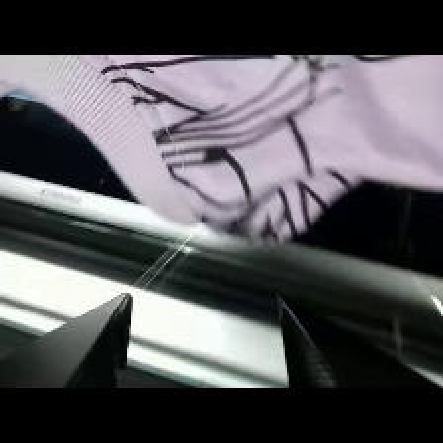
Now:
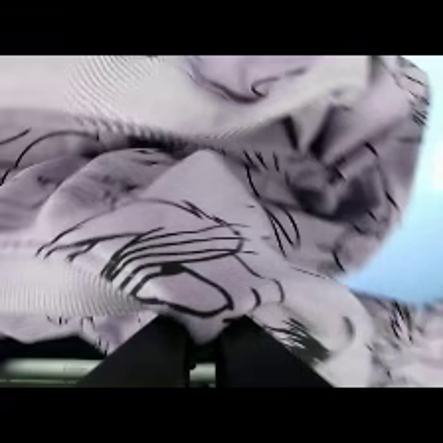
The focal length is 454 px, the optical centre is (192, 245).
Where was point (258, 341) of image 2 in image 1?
on the gripper
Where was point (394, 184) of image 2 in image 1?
out of view
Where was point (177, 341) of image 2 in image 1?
on the gripper
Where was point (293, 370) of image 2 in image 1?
on the gripper
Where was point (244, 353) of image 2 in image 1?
on the gripper
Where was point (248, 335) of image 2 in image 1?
on the gripper
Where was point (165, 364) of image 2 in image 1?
on the gripper
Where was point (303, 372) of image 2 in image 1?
on the gripper
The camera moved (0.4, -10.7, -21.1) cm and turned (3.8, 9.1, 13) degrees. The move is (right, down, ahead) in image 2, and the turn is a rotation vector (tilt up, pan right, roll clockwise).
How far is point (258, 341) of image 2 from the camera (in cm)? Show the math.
Match in image 1: it moves with the camera, so can't triangulate
Estimated depth ~ 14.7 cm
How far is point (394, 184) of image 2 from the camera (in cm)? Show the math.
Match in image 1: out of view, so can't triangulate
Estimated depth ~ 33.3 cm
